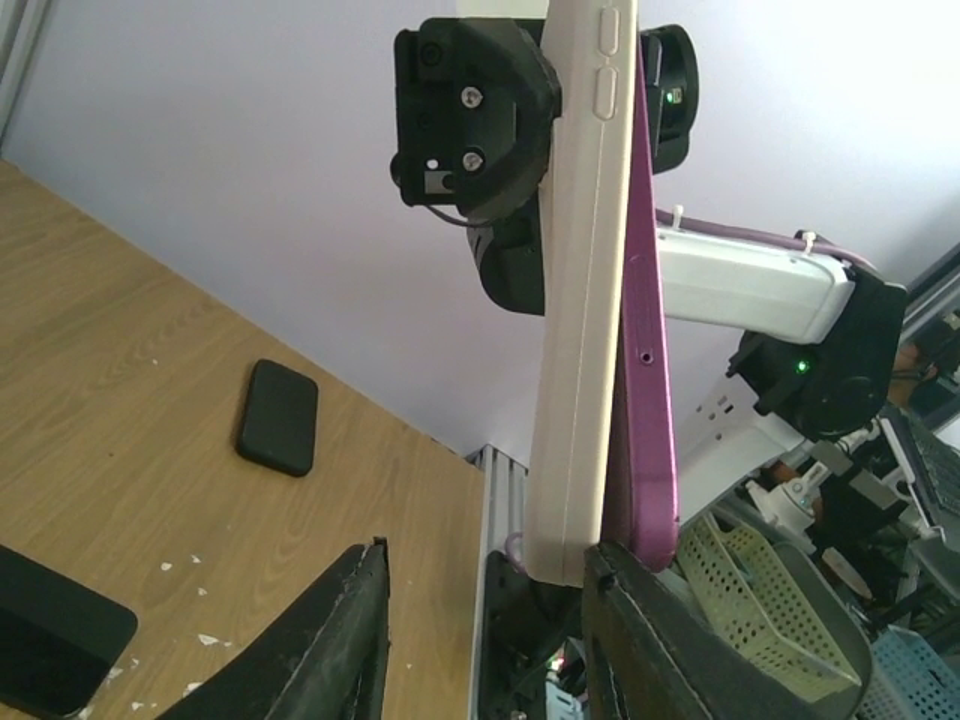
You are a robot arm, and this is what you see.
Give me the side offset to the purple phone, measured from the fingertips. I need it in centimetres. Digits only. Positive means right.

2.9

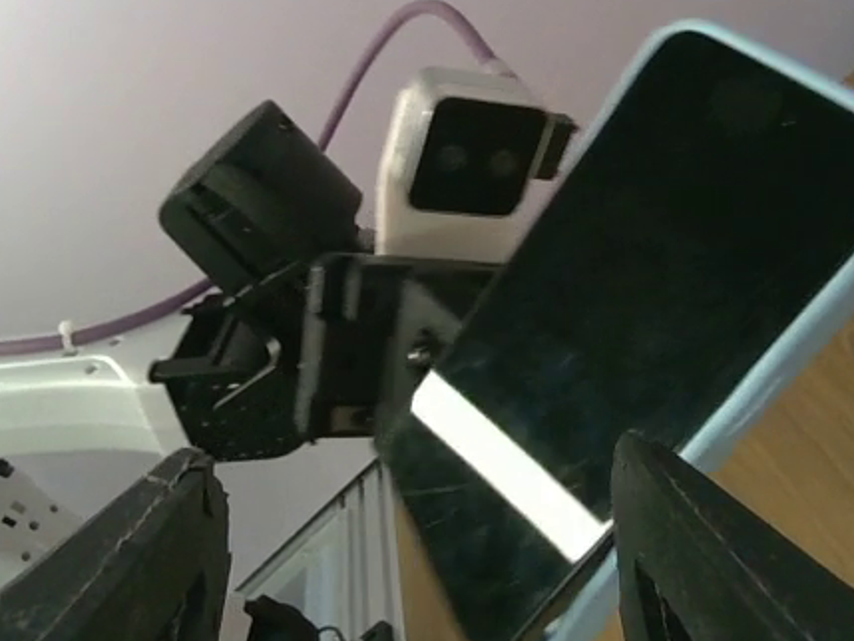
Give me the side offset to the light blue case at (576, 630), measured from the fingertips. I need it in centimetres. Digits only. Positive means right.

3.6

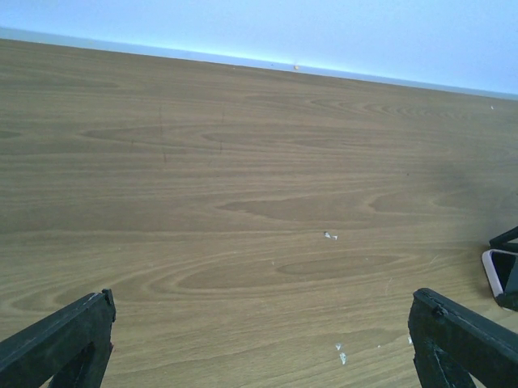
Give me the side offset to the phone, measured from the fingertips. I need it in centimetres. Digits only. Count right as positive.

30.8

